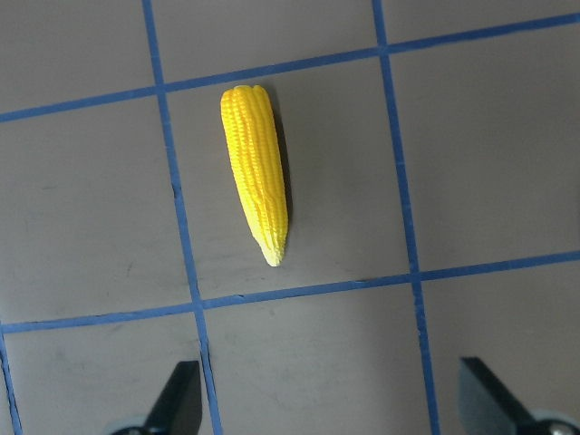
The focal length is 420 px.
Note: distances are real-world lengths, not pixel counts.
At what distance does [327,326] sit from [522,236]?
0.735 feet

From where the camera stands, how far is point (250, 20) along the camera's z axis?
0.437m

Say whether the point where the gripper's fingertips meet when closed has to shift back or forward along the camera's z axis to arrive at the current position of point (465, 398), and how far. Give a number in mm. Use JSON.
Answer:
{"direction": "back", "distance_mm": 23}

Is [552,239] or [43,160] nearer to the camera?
[552,239]

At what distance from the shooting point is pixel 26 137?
463 millimetres

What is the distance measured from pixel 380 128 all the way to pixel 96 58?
0.313m

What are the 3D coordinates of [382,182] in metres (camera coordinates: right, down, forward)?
(0.093, -0.036, 0.440)

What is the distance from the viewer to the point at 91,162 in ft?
1.510

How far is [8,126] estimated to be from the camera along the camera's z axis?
464mm

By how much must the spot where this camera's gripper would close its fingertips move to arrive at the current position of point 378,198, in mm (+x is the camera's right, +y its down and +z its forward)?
(77, -78, 281)

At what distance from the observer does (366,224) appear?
445 millimetres

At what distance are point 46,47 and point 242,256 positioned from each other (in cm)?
31.1

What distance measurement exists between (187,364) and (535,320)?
418 millimetres

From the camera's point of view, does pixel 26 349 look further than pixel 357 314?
Yes

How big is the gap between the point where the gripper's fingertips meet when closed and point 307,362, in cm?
31.6

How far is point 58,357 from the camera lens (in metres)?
0.481

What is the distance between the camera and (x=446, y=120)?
43.1cm

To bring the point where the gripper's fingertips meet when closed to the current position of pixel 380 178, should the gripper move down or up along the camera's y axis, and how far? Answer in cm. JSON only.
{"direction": "up", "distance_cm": 9.8}

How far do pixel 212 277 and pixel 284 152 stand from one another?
0.517 feet

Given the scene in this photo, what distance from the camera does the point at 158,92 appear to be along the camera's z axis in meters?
0.450

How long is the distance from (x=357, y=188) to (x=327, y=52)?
0.145 meters

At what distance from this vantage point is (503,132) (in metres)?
0.428

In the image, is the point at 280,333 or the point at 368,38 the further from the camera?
the point at 280,333

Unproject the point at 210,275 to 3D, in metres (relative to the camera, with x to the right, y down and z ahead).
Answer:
(-0.092, 0.065, 0.461)

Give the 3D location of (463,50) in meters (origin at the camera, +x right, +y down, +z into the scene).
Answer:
(0.172, -0.169, 0.424)
